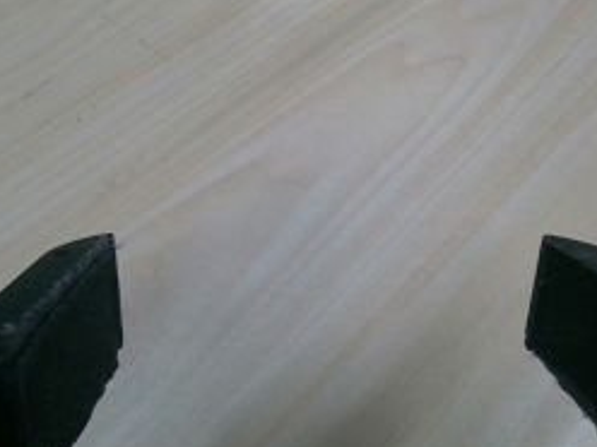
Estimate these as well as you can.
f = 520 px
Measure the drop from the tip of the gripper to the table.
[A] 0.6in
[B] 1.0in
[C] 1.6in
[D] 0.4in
[C] 1.6in
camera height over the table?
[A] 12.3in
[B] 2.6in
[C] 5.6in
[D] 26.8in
[C] 5.6in
